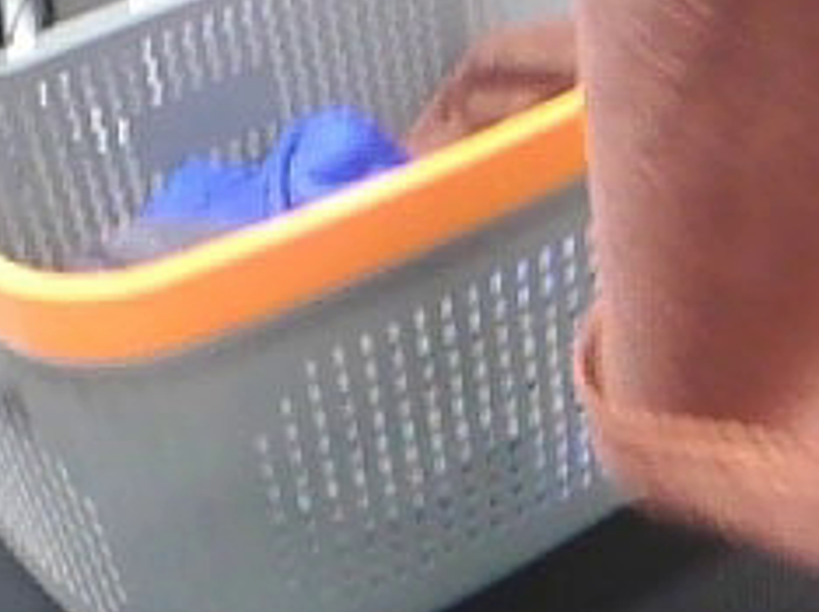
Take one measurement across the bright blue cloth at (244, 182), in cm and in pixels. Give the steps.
Actual size ≈ 9.9 cm
Endpoints: (145, 222), (380, 130)
Apparent size = √((380 - 145)² + (222 - 130)²) = 252 px
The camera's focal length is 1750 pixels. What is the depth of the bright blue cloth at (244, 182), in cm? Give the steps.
Distance from the camera = focal length × actual size / apparent size = 1750 × 9.9 / 252 = 68.8 cm
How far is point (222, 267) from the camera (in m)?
0.47
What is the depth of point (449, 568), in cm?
60.5
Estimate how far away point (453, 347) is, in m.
0.54
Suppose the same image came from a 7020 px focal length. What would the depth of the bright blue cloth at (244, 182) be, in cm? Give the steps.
Distance from the camera = focal length × actual size / apparent size = 7020 × 9.9 / 252 = 275.8 cm
